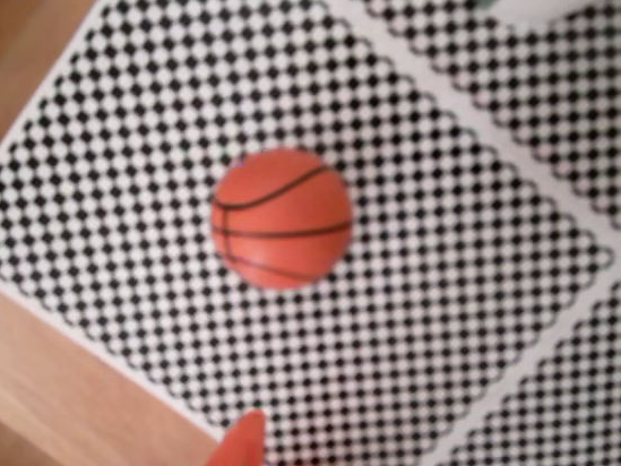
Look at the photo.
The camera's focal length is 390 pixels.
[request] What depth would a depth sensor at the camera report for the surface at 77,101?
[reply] 194 millimeters
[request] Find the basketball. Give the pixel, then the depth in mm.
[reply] 283,218, 144 millimeters
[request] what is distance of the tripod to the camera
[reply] I can't see the tripod here.
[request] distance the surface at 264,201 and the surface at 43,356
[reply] 169 millimeters
